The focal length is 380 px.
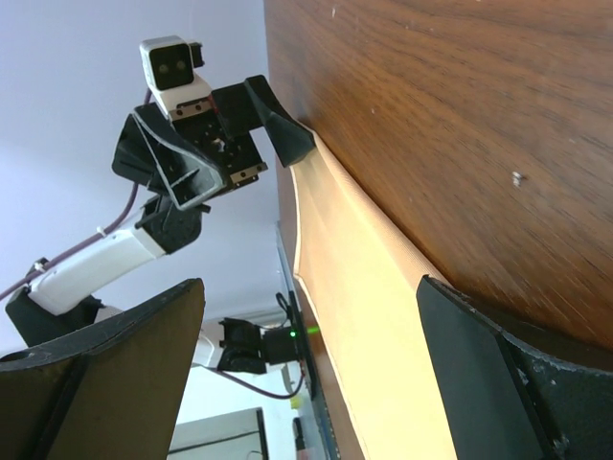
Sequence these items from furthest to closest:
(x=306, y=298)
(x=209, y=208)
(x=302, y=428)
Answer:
(x=302, y=428) > (x=306, y=298) > (x=209, y=208)

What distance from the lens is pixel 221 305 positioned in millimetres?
1003

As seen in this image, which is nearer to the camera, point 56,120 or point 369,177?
point 369,177

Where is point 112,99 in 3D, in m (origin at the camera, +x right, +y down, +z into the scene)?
(-0.338, -0.229, 0.625)

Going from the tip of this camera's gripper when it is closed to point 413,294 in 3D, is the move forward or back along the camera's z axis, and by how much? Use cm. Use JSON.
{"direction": "forward", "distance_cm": 2.8}

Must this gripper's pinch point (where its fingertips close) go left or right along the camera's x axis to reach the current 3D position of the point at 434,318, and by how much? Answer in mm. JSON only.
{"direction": "right", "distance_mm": 44}

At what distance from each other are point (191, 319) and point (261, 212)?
719 millimetres

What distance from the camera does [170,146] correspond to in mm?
319

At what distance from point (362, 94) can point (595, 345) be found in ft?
0.547

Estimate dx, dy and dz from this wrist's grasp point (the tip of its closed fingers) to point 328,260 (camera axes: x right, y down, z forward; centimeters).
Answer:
(1.5, 0.6, 22.2)

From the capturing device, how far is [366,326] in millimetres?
274

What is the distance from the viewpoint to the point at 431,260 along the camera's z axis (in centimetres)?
16.2

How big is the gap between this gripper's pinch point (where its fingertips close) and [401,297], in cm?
6.7

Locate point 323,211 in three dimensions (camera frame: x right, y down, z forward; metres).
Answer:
(0.009, -0.023, 0.360)

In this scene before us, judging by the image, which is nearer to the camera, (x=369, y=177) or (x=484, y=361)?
(x=484, y=361)

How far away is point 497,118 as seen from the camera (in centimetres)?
10.8

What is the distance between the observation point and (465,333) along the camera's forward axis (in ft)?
0.345

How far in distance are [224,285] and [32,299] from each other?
0.500m

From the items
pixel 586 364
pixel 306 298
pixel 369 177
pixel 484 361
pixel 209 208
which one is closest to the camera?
pixel 586 364

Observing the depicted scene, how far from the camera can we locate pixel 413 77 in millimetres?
152

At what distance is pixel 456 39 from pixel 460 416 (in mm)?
117

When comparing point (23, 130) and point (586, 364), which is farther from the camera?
point (23, 130)

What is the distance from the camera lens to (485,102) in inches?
4.39

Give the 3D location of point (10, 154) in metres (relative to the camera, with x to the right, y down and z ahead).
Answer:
(-0.521, -0.139, 0.638)

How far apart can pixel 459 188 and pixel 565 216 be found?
0.045m

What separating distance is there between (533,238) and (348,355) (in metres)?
0.276

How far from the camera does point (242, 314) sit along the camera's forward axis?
41.45 inches
